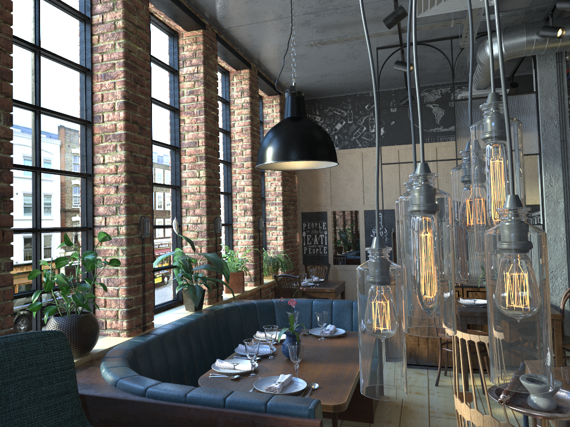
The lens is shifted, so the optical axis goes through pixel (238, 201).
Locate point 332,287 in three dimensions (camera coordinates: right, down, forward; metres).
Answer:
(1.10, 1.02, 5.74)

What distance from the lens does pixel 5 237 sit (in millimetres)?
2161

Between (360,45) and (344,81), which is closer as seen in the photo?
(360,45)

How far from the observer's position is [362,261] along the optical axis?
6859 millimetres

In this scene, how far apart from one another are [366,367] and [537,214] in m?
6.38

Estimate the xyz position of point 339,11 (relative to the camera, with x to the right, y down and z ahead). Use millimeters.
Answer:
(875, -1645, 4255)

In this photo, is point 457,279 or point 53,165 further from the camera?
point 53,165

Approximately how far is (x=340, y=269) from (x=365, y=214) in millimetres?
852

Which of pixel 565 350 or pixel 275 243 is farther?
pixel 275 243

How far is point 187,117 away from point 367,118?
3501 millimetres

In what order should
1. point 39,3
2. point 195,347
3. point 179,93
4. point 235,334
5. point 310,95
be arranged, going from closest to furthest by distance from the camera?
point 39,3, point 195,347, point 235,334, point 179,93, point 310,95

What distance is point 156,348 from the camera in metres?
2.97

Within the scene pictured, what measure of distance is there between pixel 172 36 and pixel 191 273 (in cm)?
210

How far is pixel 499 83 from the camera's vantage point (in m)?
6.35

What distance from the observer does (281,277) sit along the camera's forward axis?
5591mm

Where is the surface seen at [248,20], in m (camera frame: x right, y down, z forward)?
(0.09, -1.62, 4.39)

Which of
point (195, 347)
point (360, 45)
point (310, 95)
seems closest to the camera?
point (195, 347)

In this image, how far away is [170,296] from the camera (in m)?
4.13

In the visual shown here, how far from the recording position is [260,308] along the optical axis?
423 centimetres

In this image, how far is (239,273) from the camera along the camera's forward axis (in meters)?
4.83

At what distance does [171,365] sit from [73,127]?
161 cm

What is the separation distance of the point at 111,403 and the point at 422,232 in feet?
5.71

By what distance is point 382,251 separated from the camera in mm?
836
